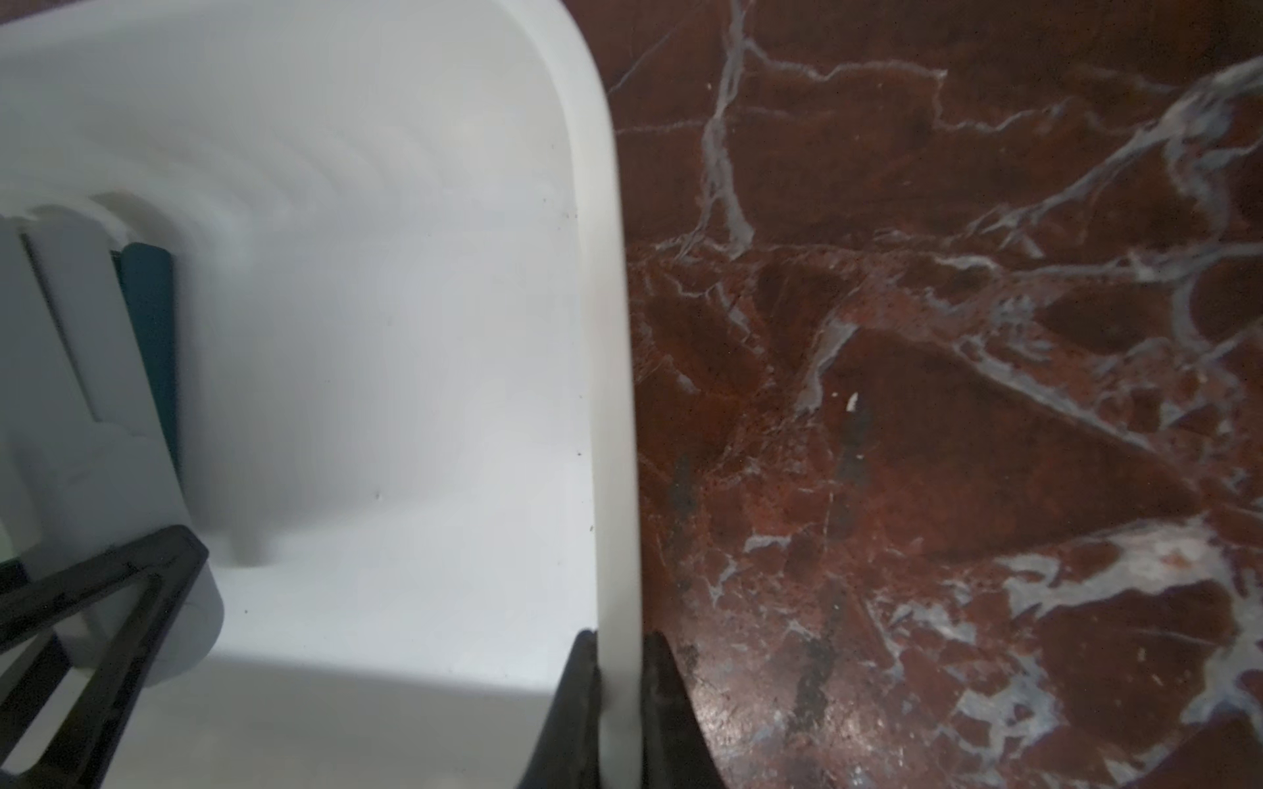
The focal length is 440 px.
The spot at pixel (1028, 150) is 0.0 in above the work surface.
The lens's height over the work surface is 5.9 in.
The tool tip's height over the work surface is 2.3 in.
